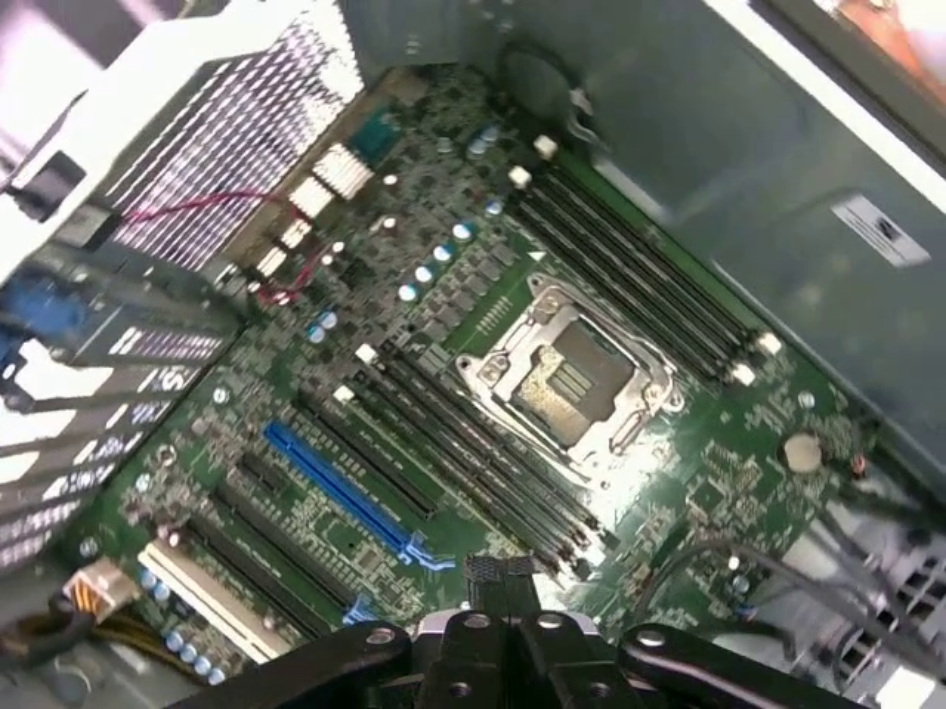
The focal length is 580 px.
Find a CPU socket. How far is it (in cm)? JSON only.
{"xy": [569, 380], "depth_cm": 29.6}
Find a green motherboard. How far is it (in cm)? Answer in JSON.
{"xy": [451, 254], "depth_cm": 29.6}
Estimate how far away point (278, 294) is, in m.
0.29
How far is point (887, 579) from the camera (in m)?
0.31
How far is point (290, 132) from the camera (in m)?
0.24
